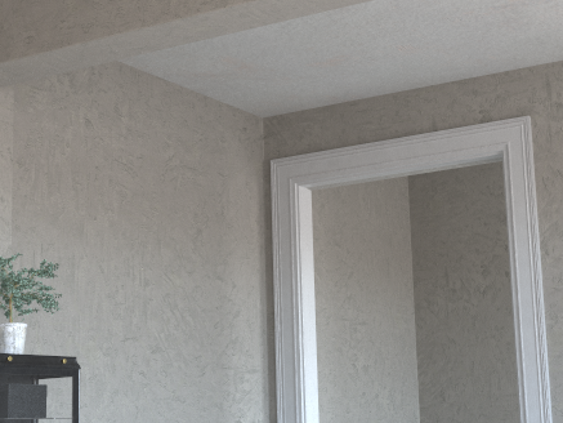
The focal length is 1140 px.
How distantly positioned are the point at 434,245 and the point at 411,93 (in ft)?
8.58

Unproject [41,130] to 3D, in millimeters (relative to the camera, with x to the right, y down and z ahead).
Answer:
(-1288, -436, 6340)

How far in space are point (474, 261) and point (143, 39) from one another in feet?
17.5

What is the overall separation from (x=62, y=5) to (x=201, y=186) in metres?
2.51

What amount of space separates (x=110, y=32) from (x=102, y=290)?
6.63 feet

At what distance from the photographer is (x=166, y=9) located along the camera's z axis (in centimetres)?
484

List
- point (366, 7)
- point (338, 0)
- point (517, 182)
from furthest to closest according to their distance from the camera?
point (517, 182), point (366, 7), point (338, 0)

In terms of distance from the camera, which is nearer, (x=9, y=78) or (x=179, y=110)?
(x=9, y=78)

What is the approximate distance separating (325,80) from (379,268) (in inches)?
100

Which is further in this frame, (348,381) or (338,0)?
(348,381)

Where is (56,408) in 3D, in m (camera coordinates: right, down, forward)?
(-1.01, 0.89, 5.28)

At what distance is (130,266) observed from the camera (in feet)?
22.4

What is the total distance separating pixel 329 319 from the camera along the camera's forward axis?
8.70m

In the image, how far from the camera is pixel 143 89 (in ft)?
23.4

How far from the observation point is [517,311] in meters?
6.97

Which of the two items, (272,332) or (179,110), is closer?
(179,110)

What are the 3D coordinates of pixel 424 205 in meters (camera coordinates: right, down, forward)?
(1.27, -0.05, 10.07)

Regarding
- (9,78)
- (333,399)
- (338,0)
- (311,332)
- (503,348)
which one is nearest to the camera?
(338,0)

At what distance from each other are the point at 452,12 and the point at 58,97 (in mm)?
2234

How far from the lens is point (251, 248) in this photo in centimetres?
793

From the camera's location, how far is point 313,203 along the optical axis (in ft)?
28.6

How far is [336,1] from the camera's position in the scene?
182 inches

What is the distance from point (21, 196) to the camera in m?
6.15
